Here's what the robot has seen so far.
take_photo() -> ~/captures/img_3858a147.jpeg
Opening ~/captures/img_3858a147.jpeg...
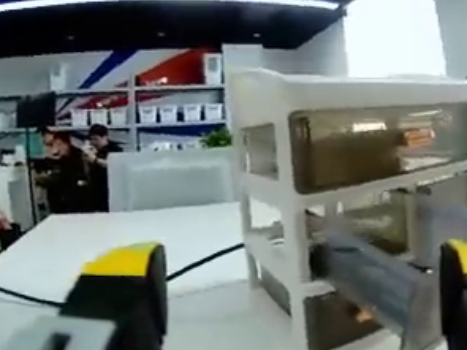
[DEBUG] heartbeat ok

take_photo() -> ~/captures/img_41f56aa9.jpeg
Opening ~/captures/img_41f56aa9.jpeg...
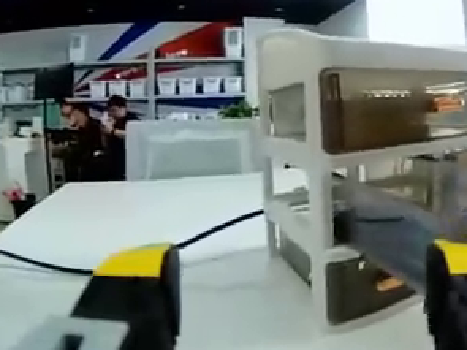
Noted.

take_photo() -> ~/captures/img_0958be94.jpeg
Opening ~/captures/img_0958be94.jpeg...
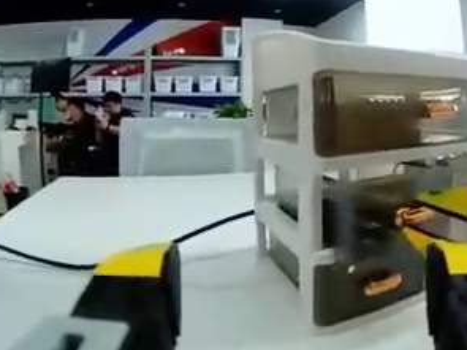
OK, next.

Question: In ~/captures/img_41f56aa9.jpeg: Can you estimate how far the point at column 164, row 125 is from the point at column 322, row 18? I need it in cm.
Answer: 501 centimeters

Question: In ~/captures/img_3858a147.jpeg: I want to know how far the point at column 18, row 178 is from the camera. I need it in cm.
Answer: 308 centimeters

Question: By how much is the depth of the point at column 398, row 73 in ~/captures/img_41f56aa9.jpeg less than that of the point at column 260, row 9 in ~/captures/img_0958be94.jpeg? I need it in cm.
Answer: 479 centimeters

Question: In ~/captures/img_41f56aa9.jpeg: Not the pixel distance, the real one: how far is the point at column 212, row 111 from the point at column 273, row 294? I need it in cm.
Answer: 492 centimeters

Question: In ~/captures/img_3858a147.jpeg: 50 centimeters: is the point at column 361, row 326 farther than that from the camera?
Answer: nope

